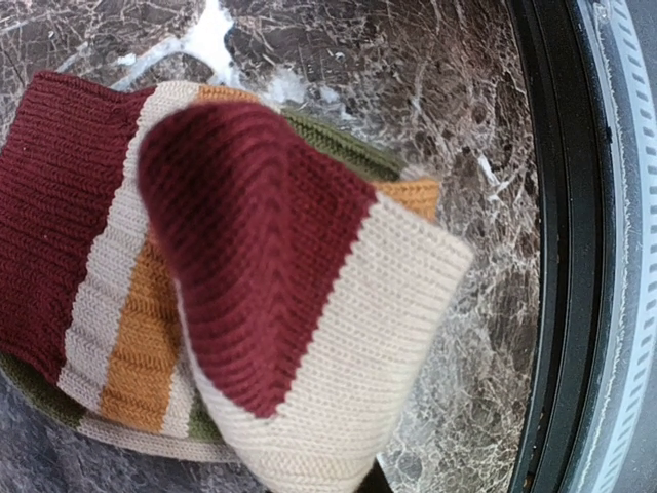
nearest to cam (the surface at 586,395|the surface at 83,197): The surface at 83,197.
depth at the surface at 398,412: 5.9 centimeters.
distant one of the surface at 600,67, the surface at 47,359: The surface at 600,67.
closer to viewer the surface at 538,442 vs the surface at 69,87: The surface at 69,87.
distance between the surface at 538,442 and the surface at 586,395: 3.5 centimeters.
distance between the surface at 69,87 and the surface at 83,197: 3.1 centimeters.
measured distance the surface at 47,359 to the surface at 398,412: 7.8 centimeters.
